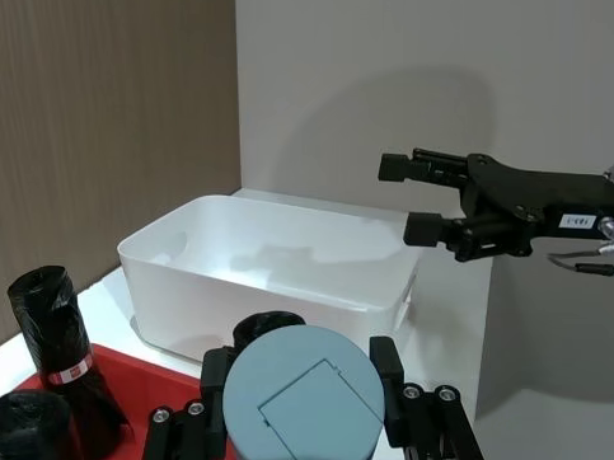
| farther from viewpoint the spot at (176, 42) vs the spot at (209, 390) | The spot at (176, 42). |
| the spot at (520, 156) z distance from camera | 81.2 cm. |
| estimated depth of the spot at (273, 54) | 88.9 cm. |
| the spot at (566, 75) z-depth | 74.5 cm. |
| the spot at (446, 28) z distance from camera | 77.4 cm. |
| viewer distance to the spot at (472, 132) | 82.2 cm. |
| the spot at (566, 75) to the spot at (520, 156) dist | 13.7 cm. |
